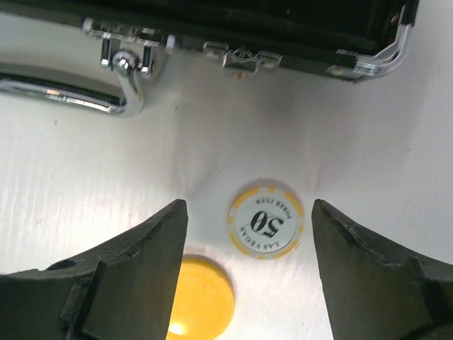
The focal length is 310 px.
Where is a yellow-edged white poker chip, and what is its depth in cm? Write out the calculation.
Location: (266, 216)
Edges: (231, 209), (300, 236)
Apparent span = √((300 - 231)² + (236 - 209)²) = 74 px
Real span ≈ 4.0 cm
Depth = focal length × real span / apparent span = 310 × 4.0 / 74 = 16.8 cm
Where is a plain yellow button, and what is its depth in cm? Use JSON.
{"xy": [203, 300], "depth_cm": 16.2}
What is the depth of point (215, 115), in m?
0.150
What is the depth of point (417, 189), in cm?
16.1
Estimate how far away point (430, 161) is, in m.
0.158
